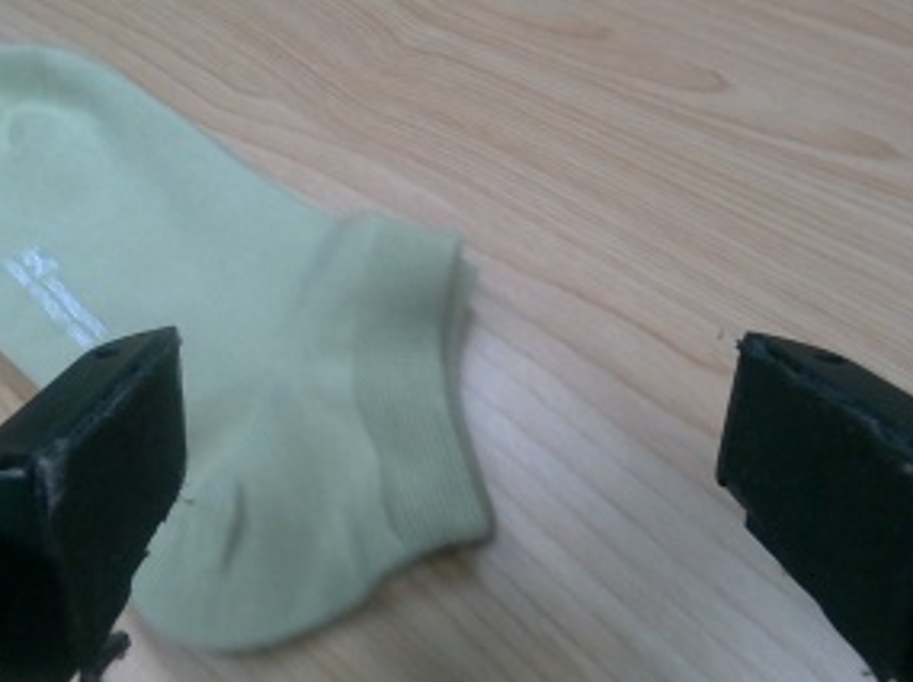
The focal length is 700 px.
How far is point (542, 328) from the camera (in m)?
0.166
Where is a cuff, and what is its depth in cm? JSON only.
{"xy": [379, 421], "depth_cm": 14.4}
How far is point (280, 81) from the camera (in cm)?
22.4
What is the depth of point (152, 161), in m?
0.189
